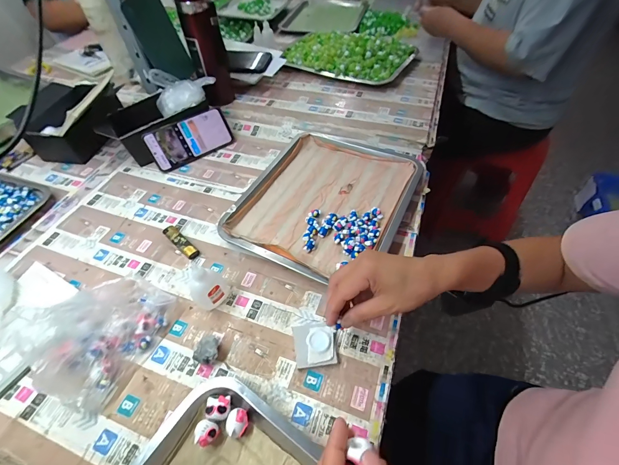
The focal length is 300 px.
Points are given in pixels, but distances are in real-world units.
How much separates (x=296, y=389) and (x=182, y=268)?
24.5 cm

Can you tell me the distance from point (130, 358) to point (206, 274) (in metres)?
0.138

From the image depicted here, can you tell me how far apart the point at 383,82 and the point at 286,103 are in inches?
8.66

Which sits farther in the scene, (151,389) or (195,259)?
(195,259)

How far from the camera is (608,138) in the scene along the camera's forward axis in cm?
113.9

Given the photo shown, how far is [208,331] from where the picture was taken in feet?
1.288

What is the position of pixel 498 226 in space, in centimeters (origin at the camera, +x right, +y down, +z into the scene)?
(84.2, -2.5, 133.5)

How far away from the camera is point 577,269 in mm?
339

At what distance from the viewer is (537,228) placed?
49.88 inches

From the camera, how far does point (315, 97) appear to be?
679 mm

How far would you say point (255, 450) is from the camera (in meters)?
0.308

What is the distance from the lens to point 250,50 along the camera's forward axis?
2.304 feet

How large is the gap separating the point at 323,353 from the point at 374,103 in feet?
1.738

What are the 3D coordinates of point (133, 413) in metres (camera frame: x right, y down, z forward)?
(-0.198, 0.203, 0.336)

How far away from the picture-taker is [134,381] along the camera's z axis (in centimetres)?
35.6

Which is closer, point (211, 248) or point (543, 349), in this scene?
point (211, 248)

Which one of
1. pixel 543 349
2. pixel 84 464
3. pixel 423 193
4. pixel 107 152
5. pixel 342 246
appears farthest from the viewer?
pixel 543 349

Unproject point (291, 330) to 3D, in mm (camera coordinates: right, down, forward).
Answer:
(-23, 127, 389)

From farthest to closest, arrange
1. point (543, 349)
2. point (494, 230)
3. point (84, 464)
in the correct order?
point (494, 230) → point (543, 349) → point (84, 464)

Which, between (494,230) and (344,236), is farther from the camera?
(494,230)

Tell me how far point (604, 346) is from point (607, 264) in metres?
1.022

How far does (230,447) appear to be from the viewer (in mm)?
310

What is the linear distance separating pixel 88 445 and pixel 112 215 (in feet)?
1.142
